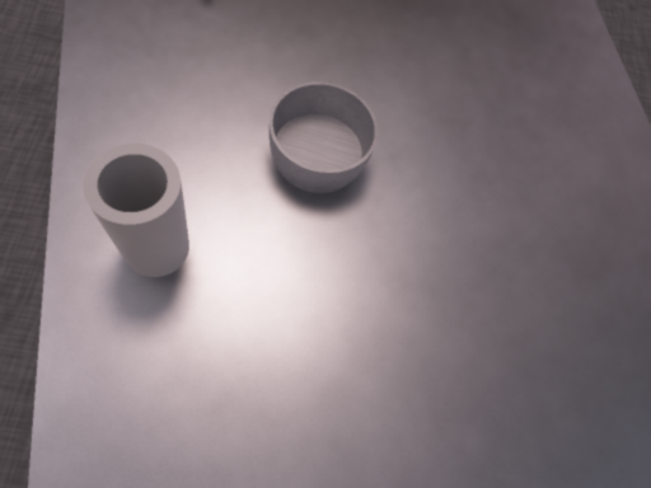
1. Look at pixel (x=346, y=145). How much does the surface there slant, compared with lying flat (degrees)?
0
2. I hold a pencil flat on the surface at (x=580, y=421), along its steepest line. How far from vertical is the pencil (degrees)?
90
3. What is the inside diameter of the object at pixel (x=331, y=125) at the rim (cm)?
5.0
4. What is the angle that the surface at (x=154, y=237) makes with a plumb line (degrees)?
2
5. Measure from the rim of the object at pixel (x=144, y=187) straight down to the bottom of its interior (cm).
5.4
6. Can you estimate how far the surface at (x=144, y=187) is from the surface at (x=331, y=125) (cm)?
10.9
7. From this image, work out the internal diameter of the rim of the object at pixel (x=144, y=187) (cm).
2.5
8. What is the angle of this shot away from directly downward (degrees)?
25
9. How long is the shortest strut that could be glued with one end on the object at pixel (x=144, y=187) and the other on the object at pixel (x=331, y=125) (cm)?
5.3
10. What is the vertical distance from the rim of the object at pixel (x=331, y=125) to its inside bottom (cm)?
2.1
